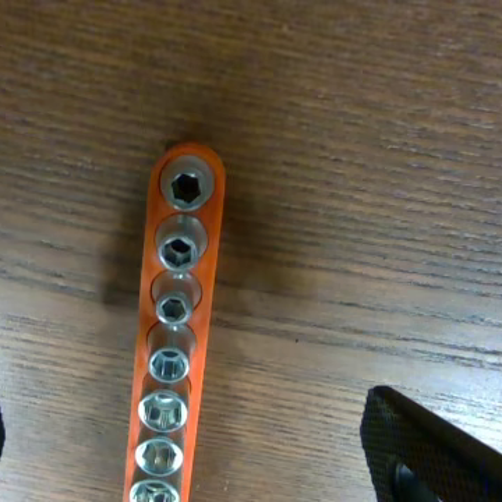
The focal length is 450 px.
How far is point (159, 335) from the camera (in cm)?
10.1
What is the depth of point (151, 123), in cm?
10.2
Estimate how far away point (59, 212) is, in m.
0.111
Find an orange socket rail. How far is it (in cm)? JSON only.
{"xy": [186, 193], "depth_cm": 9.2}
